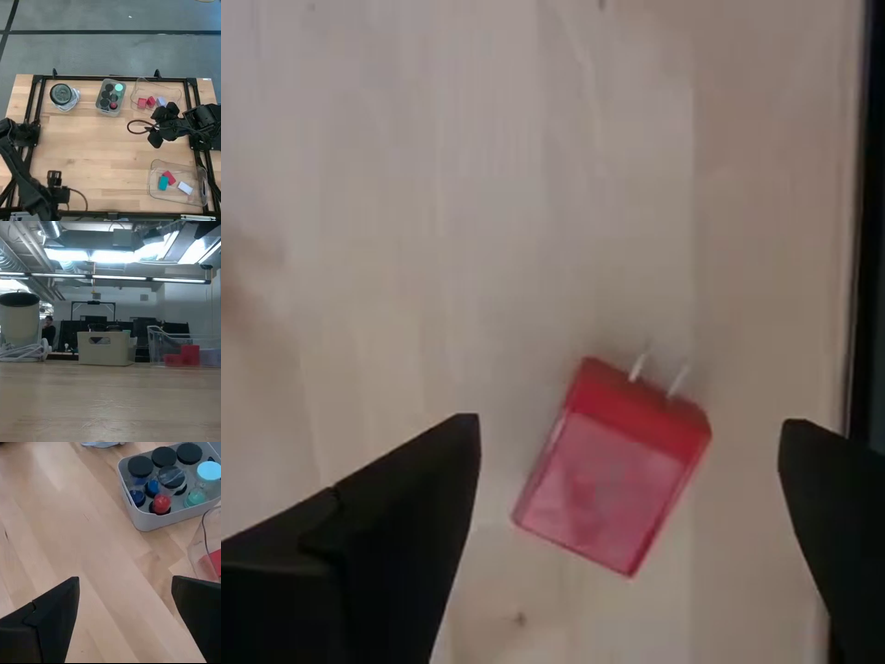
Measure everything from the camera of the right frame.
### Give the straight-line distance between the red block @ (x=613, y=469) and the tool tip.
The fingertips are 0.079 m from the red block @ (x=613, y=469).

